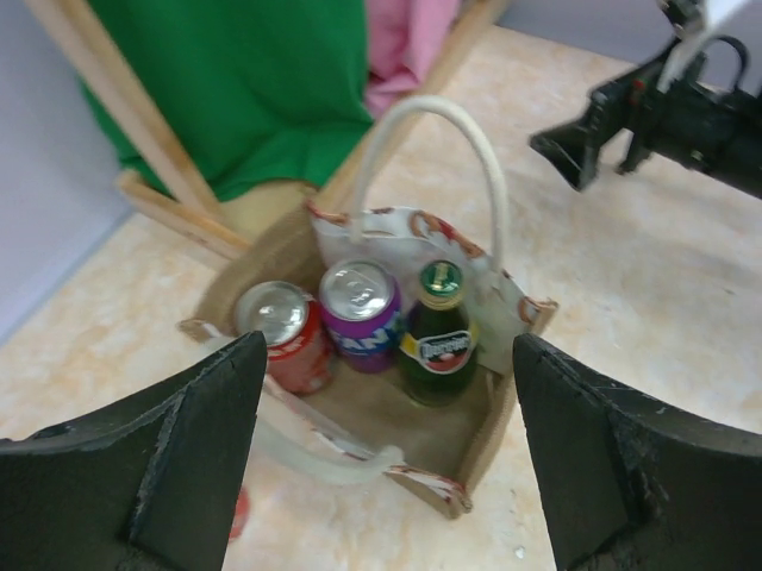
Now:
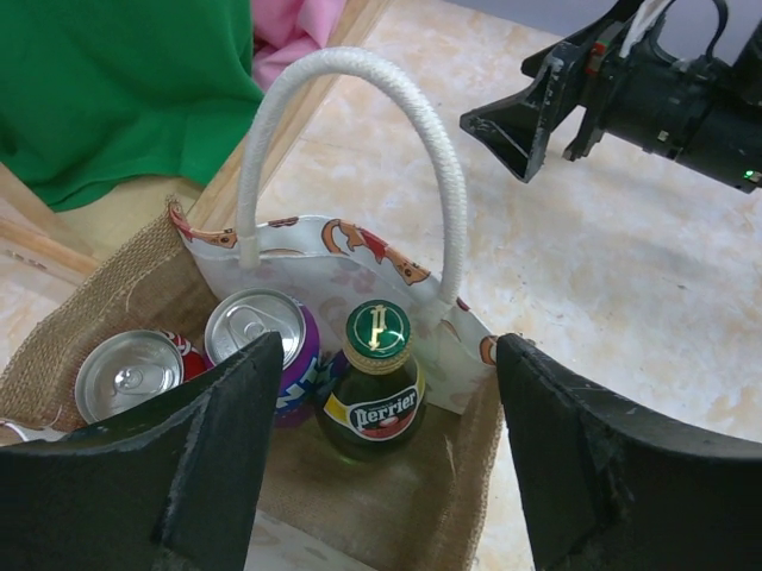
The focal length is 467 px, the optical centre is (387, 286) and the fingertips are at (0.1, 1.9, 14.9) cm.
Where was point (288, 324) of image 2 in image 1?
[380, 285]
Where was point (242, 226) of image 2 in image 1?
[354, 211]
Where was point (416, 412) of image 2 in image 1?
[468, 357]
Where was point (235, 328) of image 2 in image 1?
[343, 285]
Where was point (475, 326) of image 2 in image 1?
[515, 291]
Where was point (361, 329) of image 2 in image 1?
[429, 277]
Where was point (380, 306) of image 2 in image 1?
[443, 263]
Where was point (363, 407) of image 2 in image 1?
[429, 341]
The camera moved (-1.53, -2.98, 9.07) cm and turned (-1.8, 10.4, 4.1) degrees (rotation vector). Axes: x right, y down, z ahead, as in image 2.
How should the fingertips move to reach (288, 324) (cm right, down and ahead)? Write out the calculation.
Same point in image 1: (380, 285)
Lens distortion: small
With the camera's turn undone = (380, 285) rotated by (1.8, -10.4, -4.1) degrees = (293, 274)
Shift in y = 274 - 324 = -50 px
Pixels from centre = 274 - 286 = -12 px
Depth = (focal length * move down - pixels from centre * move ahead) / shift = (467 * (-2.98) - (-12) * 9.07) / (-50) = (-1391.66 - (-108.84)) / (-50) = -1282.82 / (-50) = 25.7 cm
Right of the camera = (x - centre x) * depth / focal length = (288 - 387) * 25.7 / 467 = -5.4 cm
Down from the camera = (y - centre y) * depth / focal length = (324 - 286) * 25.7 / 467 = 2.1 cm
From the fingertips = (right, down, depth) - fingertips = (-5.4, 2.1, 25.7) - (0.1, 1.9, 14.9) = (-5.5, 0.2, 10.8) cm
Between the fingers? no
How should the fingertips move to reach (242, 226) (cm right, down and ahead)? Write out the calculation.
Same point in image 1: (354, 211)
Lens distortion: small
With the camera's turn undone = (354, 211) rotated by (1.8, -10.4, -4.1) degrees = (260, 199)
Shift in y = 199 - 226 = -27 px
Pixels from centre = 199 - 286 = -87 px
Depth = (focal length * move down - pixels from centre * move ahead) / shift = (467 * (-2.98) - (-87) * 9.07) / (-27) = (-1391.66 - (-789.09)) / (-27) = -602.57 / (-27) = 22.3 cm
Right of the camera = (x - centre x) * depth / focal length = (242 - 387) * 22.3 / 467 = -6.9 cm
Down from the camera = (y - centre y) * depth / focal length = (226 - 286) * 22.3 / 467 = -2.9 cm
From the fingertips = (right, down, depth) - fingertips = (-6.9, -2.9, 22.3) - (0.1, 1.9, 14.9) = (-7.0, -4.8, 7.4) cm
Between the fingers? no
